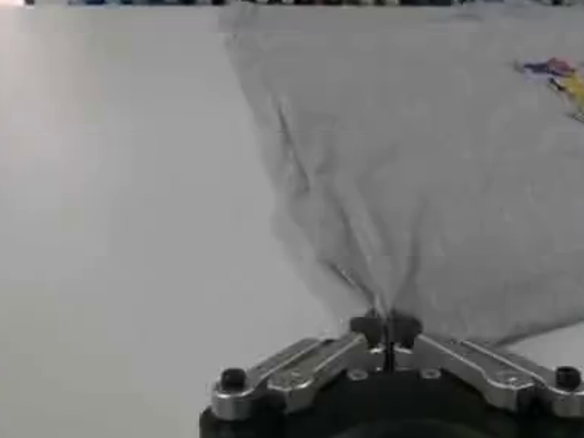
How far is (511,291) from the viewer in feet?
0.769

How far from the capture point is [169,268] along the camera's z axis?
26.0 centimetres

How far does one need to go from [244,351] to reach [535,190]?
20.9cm

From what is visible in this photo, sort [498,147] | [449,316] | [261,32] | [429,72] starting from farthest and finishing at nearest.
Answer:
[261,32]
[429,72]
[498,147]
[449,316]

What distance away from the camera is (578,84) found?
44.0 cm

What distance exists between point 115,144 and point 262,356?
0.196 m

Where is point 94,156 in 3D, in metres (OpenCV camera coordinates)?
(-0.123, -0.040, 0.335)

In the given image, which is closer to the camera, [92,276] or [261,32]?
[92,276]

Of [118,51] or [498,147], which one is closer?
[498,147]

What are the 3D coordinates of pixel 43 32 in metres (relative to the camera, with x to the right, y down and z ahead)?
(-0.230, -0.174, 0.495)

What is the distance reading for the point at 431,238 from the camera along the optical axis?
0.272 m

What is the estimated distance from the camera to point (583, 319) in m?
0.233

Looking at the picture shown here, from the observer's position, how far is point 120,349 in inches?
8.81

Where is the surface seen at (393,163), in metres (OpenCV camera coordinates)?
(0.068, -0.037, 0.331)

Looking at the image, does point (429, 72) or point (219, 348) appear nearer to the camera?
point (219, 348)

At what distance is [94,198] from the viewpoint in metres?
0.302

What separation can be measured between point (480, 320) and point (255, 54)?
0.338 metres

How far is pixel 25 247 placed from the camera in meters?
0.271

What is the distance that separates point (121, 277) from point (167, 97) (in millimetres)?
191

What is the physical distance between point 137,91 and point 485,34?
370mm

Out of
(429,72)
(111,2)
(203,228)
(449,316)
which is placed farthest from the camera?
(111,2)

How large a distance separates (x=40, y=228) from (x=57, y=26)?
1.012ft

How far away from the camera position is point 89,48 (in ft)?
1.543
